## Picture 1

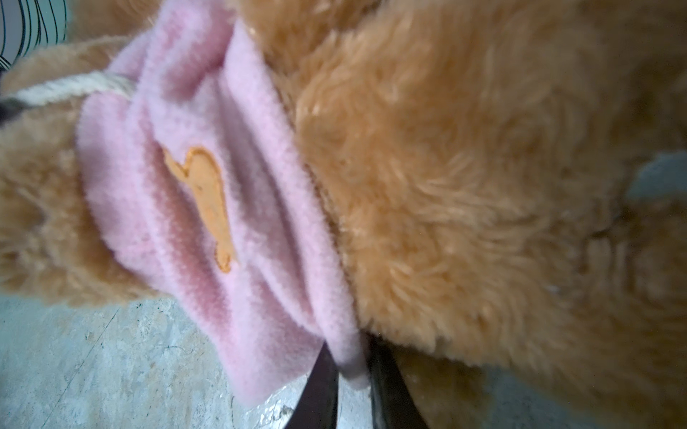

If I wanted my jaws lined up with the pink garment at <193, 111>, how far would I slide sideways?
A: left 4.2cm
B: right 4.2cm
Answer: A
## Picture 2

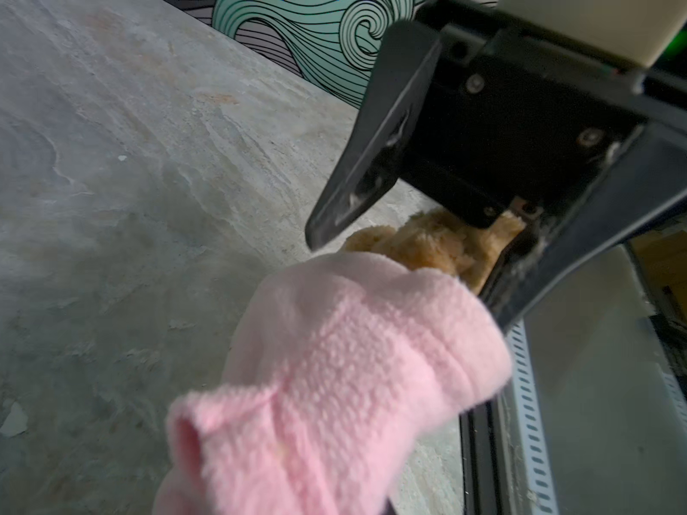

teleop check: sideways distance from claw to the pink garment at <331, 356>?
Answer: right 0.5cm
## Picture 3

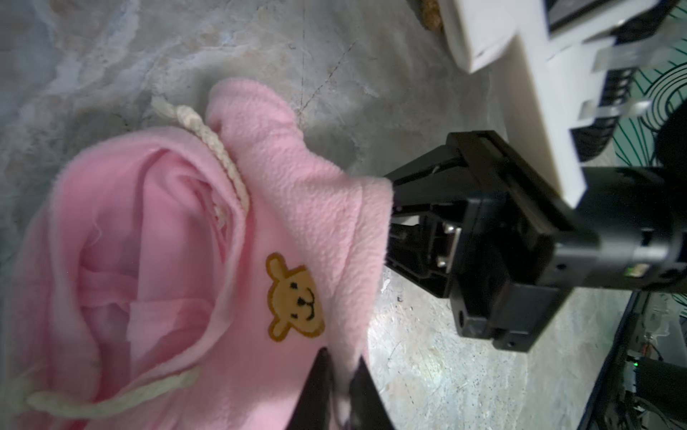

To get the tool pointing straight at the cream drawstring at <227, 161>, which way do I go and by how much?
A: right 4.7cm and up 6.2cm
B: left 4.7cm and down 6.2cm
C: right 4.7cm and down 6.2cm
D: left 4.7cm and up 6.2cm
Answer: D
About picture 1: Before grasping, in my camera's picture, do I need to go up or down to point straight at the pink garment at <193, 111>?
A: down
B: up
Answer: B
